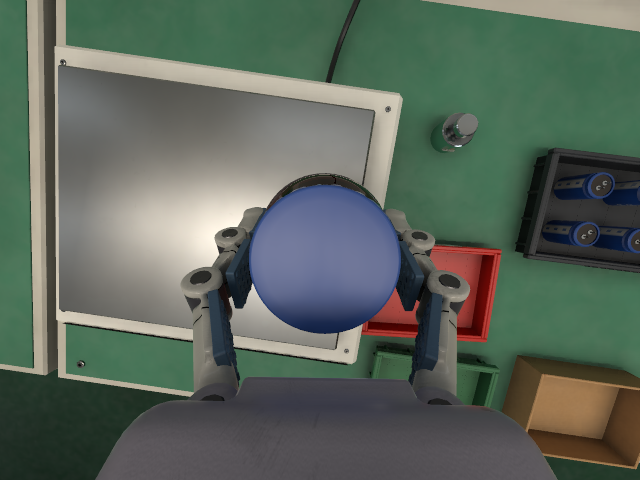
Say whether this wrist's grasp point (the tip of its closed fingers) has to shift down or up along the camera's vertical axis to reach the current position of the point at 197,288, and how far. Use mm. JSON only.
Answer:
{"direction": "down", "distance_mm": 20}

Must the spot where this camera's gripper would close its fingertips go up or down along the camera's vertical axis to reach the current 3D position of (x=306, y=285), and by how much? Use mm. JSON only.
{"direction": "down", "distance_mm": 17}

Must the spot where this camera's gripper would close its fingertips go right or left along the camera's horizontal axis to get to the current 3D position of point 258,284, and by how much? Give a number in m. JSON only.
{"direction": "left", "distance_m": 0.021}

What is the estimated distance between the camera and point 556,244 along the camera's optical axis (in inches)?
14.88

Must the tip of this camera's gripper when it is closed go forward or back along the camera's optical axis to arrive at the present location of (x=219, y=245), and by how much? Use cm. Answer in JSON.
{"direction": "back", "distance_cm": 2.5}

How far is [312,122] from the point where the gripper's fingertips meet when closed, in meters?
0.15

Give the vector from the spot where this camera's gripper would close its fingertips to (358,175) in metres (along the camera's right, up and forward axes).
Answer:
(0.037, 0.063, 0.102)

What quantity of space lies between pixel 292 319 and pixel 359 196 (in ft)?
0.14

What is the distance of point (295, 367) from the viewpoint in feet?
1.38

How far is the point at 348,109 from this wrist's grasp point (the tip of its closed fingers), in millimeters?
160

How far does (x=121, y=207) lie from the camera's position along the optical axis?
25.2 centimetres

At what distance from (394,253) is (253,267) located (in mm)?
43

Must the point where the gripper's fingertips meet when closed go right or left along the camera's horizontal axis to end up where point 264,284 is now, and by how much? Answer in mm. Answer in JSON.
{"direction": "left", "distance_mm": 20}

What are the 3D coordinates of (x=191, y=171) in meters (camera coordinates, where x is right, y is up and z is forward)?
(-0.133, 0.071, 0.245)

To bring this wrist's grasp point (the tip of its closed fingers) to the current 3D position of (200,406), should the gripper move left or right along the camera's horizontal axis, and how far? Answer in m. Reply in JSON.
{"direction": "left", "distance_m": 0.025}

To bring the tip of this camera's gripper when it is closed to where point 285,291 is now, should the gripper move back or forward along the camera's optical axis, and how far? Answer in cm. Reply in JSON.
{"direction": "back", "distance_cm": 6.6}

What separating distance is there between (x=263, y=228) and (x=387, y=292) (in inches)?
1.68

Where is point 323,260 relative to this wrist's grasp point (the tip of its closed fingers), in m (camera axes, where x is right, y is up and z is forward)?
(-0.001, -0.009, -0.068)

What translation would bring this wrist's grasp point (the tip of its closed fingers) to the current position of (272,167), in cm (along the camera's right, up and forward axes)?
(-5.1, 7.2, 10.3)

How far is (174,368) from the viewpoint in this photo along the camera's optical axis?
425 millimetres
